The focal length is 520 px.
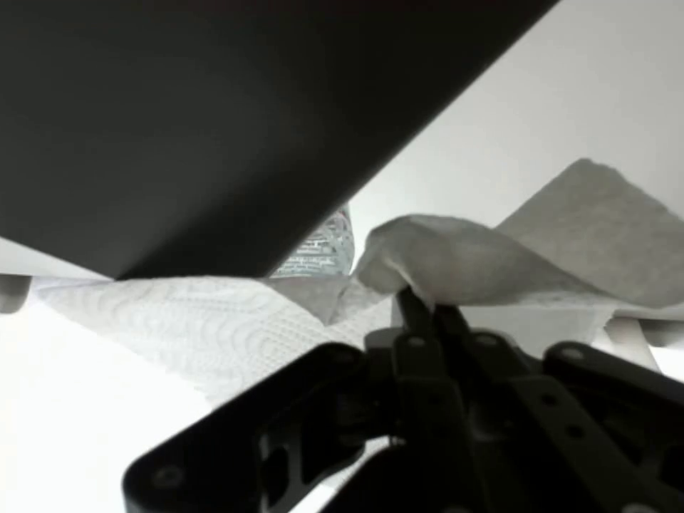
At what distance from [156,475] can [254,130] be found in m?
0.10

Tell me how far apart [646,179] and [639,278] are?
13.35 inches

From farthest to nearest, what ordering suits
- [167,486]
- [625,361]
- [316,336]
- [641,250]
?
[316,336] > [641,250] > [625,361] > [167,486]

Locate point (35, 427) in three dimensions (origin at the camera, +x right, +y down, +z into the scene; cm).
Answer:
(-29.2, 16.3, 49.0)

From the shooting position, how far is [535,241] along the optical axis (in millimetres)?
157

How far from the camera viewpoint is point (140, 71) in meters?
0.14

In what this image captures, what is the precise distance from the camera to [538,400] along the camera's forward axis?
0.320 feet

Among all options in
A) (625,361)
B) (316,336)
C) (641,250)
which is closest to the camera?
(625,361)

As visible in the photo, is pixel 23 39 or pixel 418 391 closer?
pixel 418 391

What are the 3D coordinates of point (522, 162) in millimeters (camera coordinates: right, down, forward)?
(144, -75, 423)

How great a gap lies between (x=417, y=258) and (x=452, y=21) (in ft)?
0.21

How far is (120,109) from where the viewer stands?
0.14 m

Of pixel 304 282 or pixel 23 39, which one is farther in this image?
pixel 304 282

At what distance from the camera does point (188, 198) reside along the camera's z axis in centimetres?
17.2

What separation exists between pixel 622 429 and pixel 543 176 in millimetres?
356

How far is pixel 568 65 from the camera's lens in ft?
1.18

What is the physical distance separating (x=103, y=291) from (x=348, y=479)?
0.12m

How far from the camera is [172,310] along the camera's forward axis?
0.17 m

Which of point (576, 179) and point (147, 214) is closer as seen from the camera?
point (576, 179)

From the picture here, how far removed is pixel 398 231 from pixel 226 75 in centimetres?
6.5

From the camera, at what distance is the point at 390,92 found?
0.477 feet

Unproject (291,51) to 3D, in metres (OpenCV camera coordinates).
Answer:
(-0.013, -0.053, 0.134)

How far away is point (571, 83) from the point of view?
1.218ft
